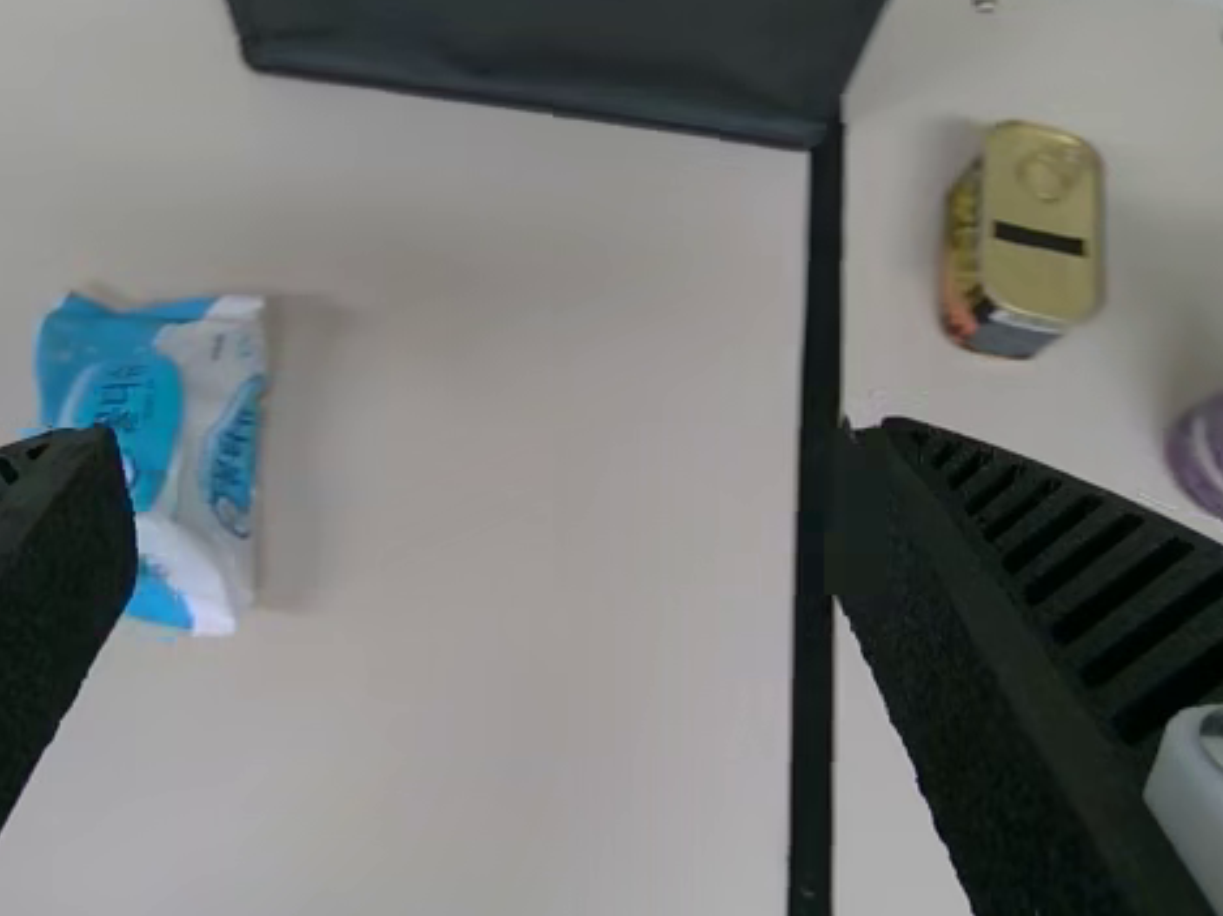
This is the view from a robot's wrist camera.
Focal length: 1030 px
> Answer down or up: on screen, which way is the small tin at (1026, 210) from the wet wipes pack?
up
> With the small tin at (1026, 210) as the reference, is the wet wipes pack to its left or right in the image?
left
